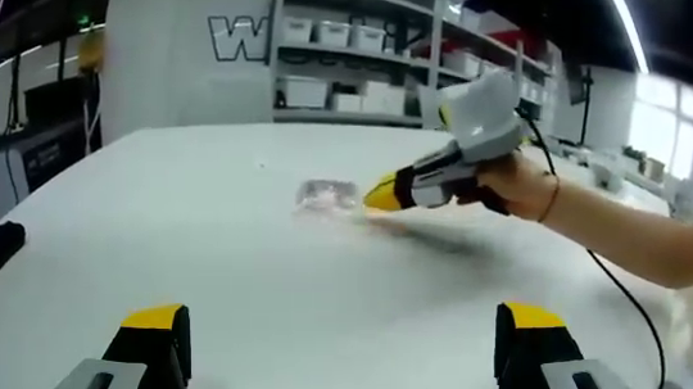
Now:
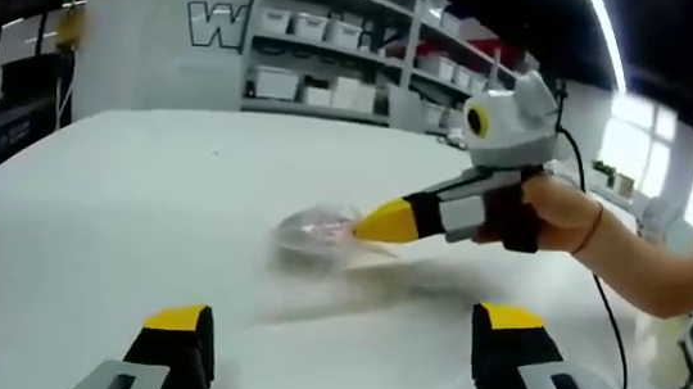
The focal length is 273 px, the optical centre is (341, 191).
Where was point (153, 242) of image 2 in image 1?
[216, 260]
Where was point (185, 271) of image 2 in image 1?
[255, 288]
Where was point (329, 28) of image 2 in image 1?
[352, 34]
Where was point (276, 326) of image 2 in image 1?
[353, 334]
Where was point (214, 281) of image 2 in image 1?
[286, 296]
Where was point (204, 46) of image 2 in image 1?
[230, 61]
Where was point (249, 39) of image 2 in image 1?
[274, 50]
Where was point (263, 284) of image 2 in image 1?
[335, 295]
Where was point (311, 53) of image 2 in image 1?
[336, 59]
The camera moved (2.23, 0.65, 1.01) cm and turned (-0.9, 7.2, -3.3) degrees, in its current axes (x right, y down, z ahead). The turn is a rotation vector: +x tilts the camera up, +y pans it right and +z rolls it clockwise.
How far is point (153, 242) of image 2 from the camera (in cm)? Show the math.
Same point in image 1: (216, 260)
Lens distortion: too large to triangulate
Estimated depth ≈ 18.8 cm
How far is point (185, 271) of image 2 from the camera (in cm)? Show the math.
Same point in image 1: (255, 288)
Lens distortion: too large to triangulate
Estimated depth ≈ 17.1 cm
